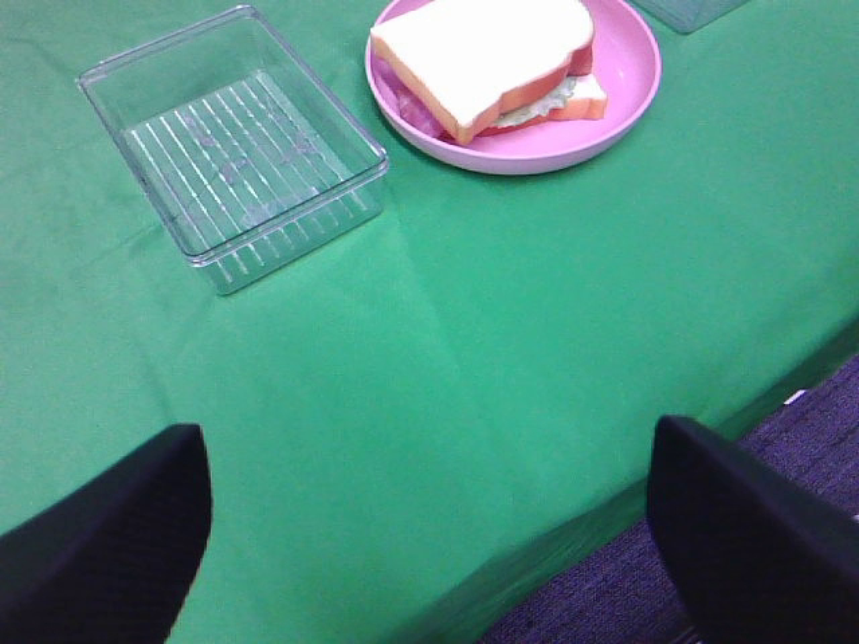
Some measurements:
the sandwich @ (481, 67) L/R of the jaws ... Right.
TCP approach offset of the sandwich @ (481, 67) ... 38 centimeters.
